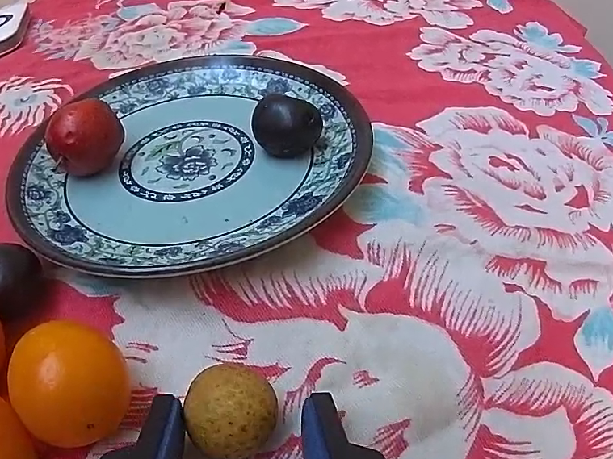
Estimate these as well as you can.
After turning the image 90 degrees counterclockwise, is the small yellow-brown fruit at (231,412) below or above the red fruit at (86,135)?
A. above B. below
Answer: A
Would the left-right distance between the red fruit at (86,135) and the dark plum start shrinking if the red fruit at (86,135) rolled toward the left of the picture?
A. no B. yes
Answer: A
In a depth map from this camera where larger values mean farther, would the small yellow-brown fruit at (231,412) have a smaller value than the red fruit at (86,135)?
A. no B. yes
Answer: B
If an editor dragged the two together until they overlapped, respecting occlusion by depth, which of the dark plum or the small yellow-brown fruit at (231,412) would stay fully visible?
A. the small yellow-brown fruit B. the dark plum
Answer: A
